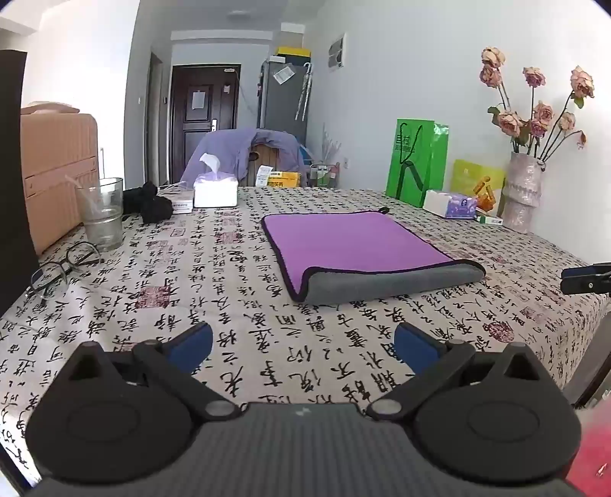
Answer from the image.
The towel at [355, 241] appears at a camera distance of 48.5 cm.
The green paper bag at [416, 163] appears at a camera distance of 80.4 cm.
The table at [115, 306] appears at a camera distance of 26.1 cm.
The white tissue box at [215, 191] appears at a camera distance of 62.0 cm.
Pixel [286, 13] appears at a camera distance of 277.8 cm.
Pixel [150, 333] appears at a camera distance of 23.5 cm.
